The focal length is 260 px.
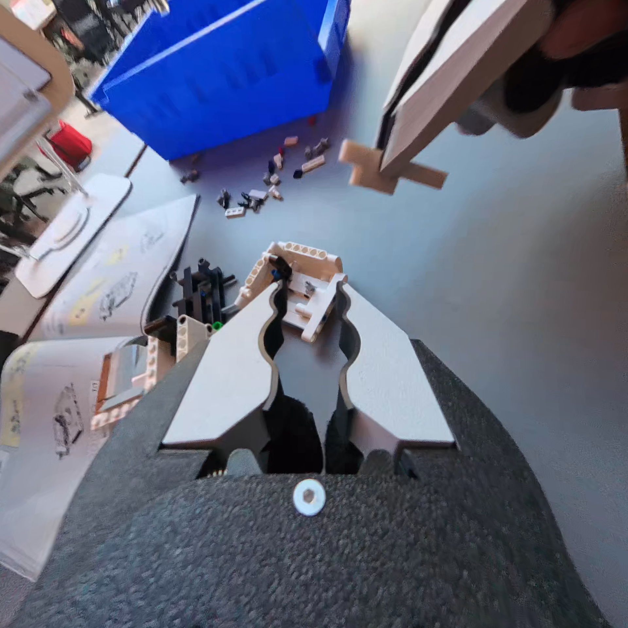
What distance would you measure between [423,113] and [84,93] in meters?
6.058

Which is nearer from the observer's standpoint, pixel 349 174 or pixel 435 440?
pixel 435 440

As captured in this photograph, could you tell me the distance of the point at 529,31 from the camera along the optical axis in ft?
0.269

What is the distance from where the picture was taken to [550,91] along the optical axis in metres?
0.105

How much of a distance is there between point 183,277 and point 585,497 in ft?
0.955

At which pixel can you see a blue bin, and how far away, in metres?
(221, 78), 0.278 metres

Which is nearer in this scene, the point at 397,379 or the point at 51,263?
the point at 397,379

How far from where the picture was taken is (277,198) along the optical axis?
0.271 m

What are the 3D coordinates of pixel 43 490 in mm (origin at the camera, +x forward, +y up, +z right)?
(228, -152, -234)

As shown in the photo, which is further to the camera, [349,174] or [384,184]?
[349,174]

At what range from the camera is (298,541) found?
44 mm

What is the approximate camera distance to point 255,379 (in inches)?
3.12

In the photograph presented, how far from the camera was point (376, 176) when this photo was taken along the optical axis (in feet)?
0.394

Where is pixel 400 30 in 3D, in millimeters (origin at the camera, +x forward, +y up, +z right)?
(305, 328, 101)

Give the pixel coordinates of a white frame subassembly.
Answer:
(299, 282)

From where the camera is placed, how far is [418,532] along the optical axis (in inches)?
1.79

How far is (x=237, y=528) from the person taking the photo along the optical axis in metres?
0.046

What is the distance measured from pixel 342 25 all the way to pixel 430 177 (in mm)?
303

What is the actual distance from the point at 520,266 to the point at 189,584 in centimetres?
20.0
